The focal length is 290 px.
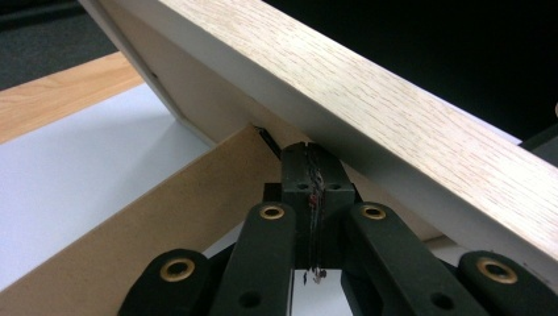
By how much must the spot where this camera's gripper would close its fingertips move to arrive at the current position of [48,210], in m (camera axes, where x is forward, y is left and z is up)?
(0.109, 0.191, -0.033)

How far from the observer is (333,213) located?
8.0cm

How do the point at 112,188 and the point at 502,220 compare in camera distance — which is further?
the point at 112,188

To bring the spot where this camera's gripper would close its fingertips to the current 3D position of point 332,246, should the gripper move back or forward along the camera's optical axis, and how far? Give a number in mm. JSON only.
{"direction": "back", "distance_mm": 32}

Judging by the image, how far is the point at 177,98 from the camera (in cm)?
25.2

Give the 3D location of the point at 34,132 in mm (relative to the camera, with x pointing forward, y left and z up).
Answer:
(266, 230, 25)

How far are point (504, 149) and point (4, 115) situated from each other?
41.4cm

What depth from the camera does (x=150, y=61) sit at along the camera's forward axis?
0.213 metres

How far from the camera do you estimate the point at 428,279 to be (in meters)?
0.051

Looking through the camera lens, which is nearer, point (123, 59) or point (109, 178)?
point (109, 178)

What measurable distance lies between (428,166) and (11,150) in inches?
12.80

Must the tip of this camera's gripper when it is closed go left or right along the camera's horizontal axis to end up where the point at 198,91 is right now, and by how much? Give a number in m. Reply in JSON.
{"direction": "left", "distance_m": 0.067}

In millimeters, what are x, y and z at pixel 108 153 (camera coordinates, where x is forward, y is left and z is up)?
(266, 160, 5)

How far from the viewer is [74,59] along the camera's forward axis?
1288 mm

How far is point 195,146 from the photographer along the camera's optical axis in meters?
0.290

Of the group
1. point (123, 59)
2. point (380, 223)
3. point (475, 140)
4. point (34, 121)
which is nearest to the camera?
point (380, 223)

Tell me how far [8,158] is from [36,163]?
0.023 meters

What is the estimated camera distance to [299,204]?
8.1 centimetres

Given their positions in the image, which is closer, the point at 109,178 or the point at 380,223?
the point at 380,223

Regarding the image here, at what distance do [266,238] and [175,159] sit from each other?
9.22 inches

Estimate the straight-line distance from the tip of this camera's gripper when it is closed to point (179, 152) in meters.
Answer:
0.200

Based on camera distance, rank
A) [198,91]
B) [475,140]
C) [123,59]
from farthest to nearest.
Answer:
[123,59] → [198,91] → [475,140]

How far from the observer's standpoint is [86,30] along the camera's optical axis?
1443 mm

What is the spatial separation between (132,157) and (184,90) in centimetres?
9.7

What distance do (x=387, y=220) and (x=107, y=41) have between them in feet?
5.642

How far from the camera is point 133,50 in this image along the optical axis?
213 millimetres

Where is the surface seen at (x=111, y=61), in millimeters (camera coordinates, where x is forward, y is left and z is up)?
(381, 226, 131)
